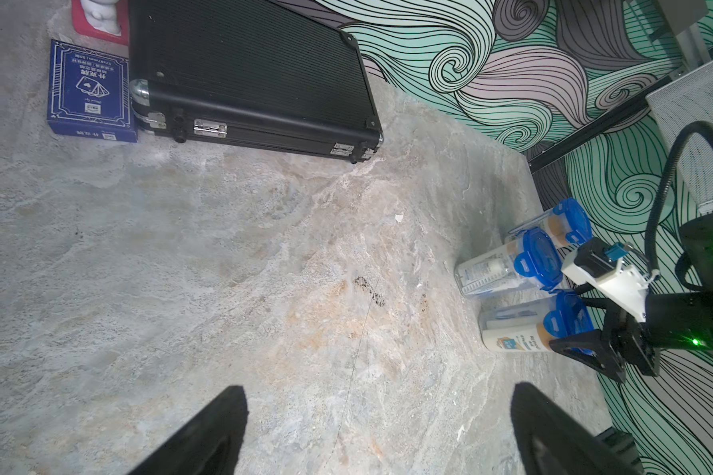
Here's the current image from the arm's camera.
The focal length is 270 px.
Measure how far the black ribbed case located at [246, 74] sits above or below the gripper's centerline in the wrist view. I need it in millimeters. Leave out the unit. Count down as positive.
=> -109
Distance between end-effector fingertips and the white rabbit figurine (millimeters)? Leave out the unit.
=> 445
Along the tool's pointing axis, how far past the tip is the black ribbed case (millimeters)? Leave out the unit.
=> 305
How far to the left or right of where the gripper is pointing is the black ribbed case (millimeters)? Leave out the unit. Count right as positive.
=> -156
